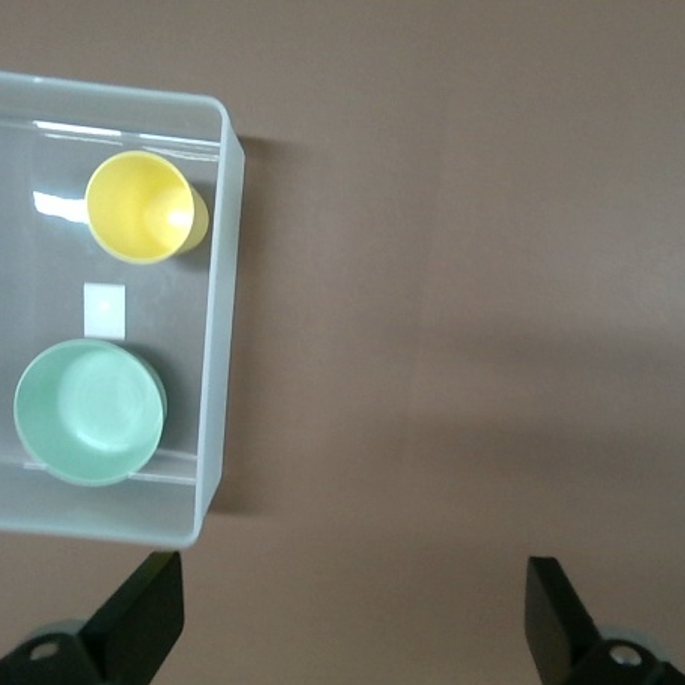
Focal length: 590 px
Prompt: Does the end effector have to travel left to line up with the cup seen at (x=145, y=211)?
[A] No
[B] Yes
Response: B

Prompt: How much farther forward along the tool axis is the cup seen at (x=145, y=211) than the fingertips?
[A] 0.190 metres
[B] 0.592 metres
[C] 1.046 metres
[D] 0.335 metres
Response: D

